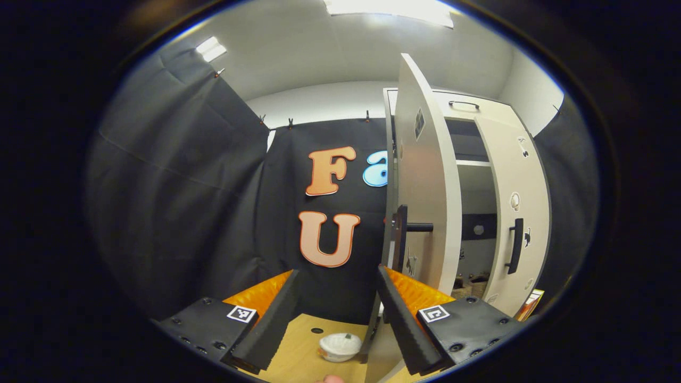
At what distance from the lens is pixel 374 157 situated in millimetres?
836

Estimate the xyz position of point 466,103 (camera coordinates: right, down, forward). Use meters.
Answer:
(0.409, -0.324, 0.352)

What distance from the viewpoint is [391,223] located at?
13.54 inches

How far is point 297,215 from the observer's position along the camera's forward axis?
0.872m

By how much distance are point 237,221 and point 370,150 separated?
79.7 cm

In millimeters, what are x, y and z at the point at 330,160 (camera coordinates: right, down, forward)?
(-43, -203, 898)

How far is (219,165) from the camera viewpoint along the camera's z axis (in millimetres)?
632

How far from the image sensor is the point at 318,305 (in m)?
0.769

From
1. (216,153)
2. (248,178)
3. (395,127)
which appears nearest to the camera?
(395,127)

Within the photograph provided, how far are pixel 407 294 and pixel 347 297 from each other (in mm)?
852

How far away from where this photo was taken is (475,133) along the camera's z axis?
0.372 m

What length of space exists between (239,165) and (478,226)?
3.780 ft

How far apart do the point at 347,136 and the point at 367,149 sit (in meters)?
0.167

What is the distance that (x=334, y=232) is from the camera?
803 millimetres

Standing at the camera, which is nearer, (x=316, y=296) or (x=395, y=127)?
(x=395, y=127)

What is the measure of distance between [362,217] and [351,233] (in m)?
0.099

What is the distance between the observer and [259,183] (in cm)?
89.8

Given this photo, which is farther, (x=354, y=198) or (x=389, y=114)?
(x=354, y=198)

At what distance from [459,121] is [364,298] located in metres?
0.955

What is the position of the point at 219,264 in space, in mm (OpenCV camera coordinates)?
(-546, 367, 577)

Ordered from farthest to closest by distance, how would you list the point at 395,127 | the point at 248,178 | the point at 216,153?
the point at 248,178 → the point at 216,153 → the point at 395,127

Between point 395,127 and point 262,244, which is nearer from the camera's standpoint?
point 395,127

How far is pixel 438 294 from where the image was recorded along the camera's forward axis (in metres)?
0.081
